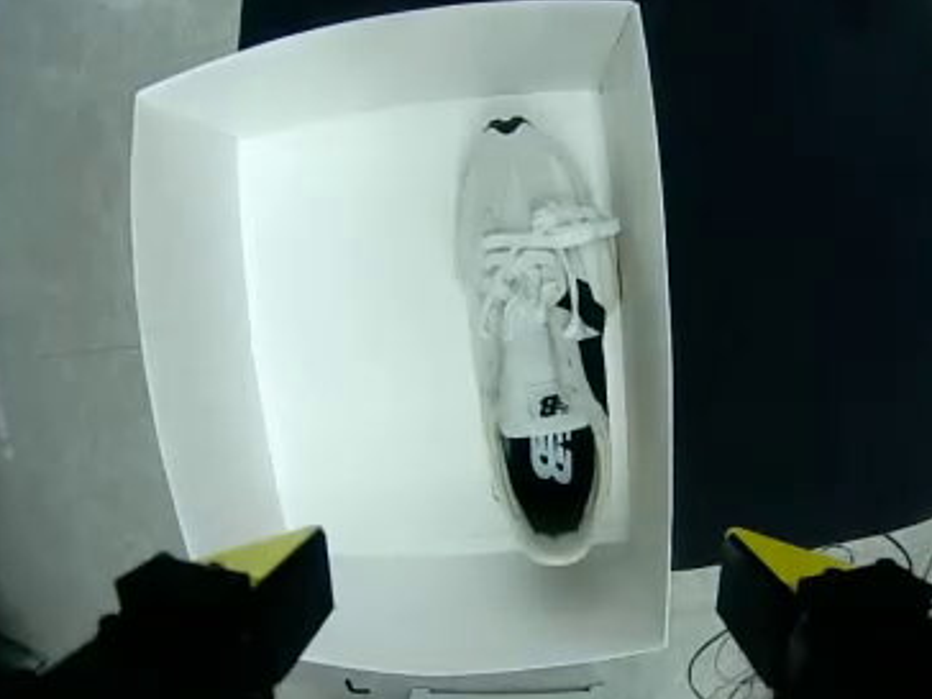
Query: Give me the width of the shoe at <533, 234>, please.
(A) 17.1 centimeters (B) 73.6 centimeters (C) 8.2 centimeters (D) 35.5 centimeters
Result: (C) 8.2 centimeters
